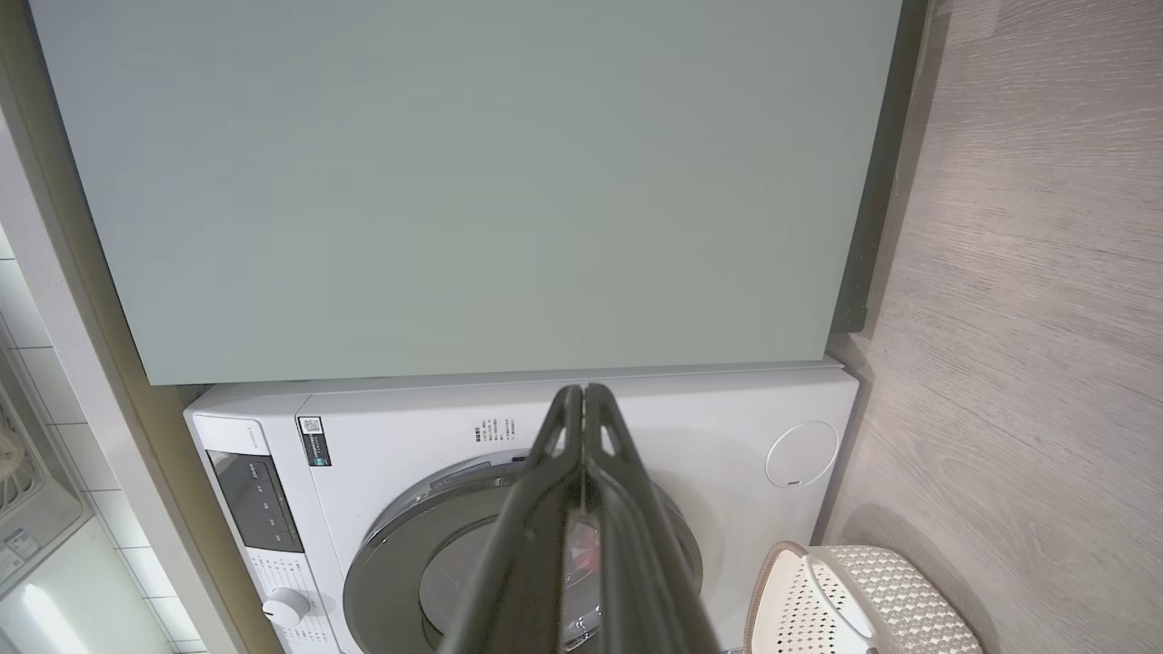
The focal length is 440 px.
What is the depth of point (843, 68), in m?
0.463
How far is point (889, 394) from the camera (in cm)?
60.0
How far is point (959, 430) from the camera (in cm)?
50.0
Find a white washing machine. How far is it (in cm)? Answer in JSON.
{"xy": [365, 466], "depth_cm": 54.1}
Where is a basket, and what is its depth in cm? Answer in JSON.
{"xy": [846, 600], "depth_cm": 49.6}
